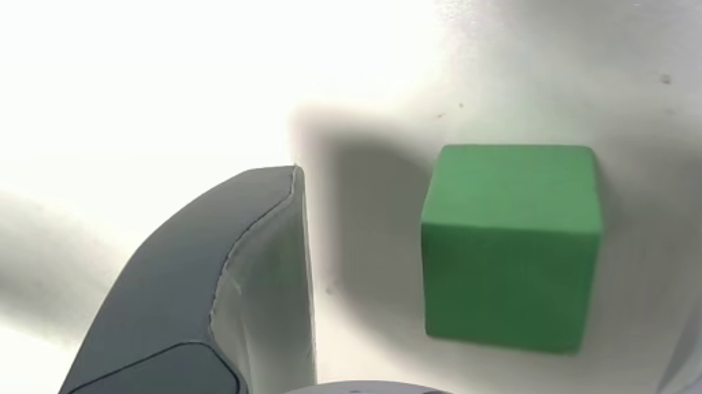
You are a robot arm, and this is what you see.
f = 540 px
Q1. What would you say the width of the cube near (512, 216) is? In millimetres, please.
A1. Probably around 39 millimetres.

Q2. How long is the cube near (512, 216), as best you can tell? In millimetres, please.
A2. 55 millimetres.

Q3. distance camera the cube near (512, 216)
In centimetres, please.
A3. Depth: 12.5 centimetres.

